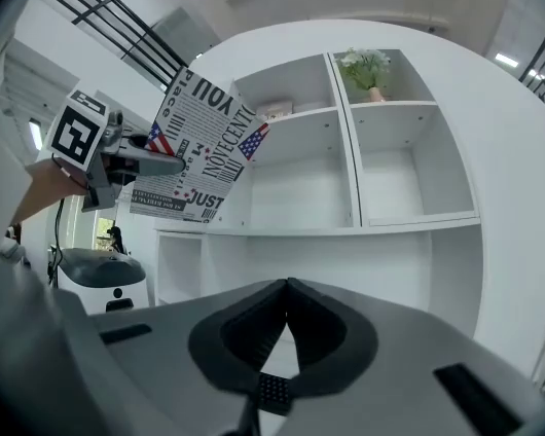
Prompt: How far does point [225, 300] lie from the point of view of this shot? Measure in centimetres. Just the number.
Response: 7.9

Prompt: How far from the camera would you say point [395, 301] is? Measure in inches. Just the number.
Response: 15.6

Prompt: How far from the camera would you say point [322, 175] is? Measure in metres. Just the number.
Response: 0.556

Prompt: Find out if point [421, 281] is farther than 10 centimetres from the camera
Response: Yes

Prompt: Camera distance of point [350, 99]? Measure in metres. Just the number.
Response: 0.523

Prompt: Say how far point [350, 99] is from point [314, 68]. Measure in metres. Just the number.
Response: 0.215

